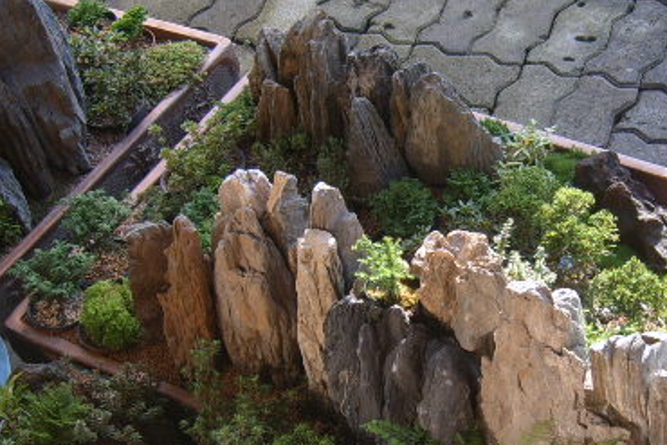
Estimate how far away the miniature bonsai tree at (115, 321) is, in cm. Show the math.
Edges: (111, 279), (111, 354)
Real size ≈ 11.3 cm
Size in the image = 354 − 279 = 75 px
Focal length ≈ 1500 px
Distance = focal length × real size / size in the image = 1500 × 11.3 / 75 = 226.0 cm
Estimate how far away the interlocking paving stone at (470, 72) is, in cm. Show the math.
Edges: (411, 51), (511, 83)
Real size ≈ 18.6 cm
Size in the image = √((511 − 411)² + (83 − 51)²) = 105 px
Distance = focal length × real size / size in the image = 1500 × 18.6 / 105 = 265.7 cm
